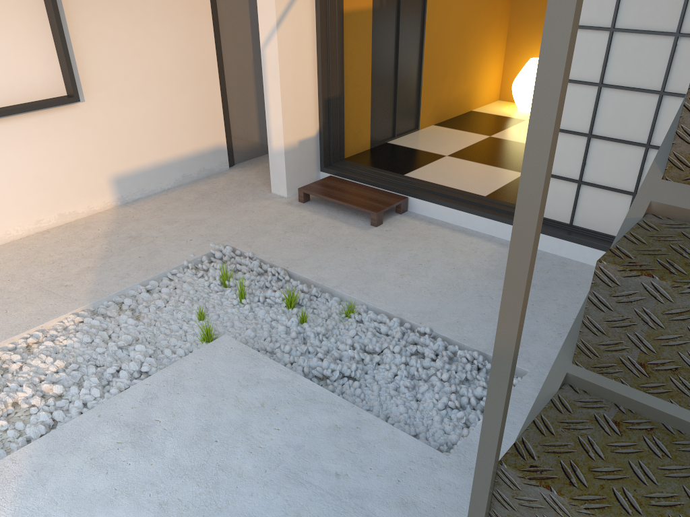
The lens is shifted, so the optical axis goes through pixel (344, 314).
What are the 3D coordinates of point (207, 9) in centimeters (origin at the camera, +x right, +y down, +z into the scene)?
(-97, -217, 422)

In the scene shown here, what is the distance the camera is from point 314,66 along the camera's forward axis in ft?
13.4

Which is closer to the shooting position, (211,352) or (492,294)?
(211,352)

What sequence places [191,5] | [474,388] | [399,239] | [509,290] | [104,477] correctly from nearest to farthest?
[509,290] → [104,477] → [474,388] → [399,239] → [191,5]

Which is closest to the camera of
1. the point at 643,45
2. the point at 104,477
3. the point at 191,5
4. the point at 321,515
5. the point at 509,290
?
the point at 509,290

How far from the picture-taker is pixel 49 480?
2.00m

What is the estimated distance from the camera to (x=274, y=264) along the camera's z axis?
3444mm

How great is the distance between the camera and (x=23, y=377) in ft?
8.51

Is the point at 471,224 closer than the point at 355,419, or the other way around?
the point at 355,419

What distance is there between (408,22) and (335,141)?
3.97 ft

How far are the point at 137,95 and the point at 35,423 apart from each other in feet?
8.37

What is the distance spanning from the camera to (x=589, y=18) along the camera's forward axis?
9.77 feet

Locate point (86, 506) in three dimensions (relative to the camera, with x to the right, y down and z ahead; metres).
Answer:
(-0.83, 0.62, 1.90)

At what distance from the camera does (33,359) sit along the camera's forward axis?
8.89ft

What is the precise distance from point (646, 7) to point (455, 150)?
6.83 ft

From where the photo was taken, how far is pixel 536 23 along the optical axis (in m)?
5.72

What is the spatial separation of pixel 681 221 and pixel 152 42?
12.8 feet

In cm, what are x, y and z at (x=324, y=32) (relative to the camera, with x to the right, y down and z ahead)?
(-14, -189, 399)

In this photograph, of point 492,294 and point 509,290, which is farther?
point 492,294

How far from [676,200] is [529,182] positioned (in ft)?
1.71

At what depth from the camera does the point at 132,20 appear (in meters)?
3.83

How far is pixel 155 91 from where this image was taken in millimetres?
4133

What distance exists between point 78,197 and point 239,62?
1.67m
